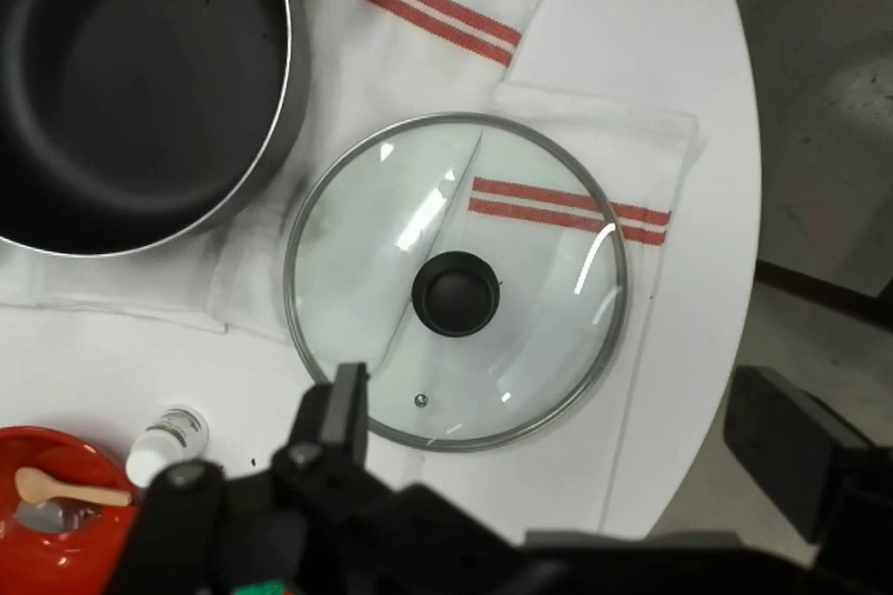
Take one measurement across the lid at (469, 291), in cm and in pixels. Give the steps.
True size ~ 24.9 cm
Opposite edges: (333, 165), (580, 394)
Size in the image = sqrt((580 - 333)**2 + (394 - 165)**2) = 337 px
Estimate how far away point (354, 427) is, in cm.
12.9
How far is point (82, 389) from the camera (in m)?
0.510
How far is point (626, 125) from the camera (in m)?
0.462
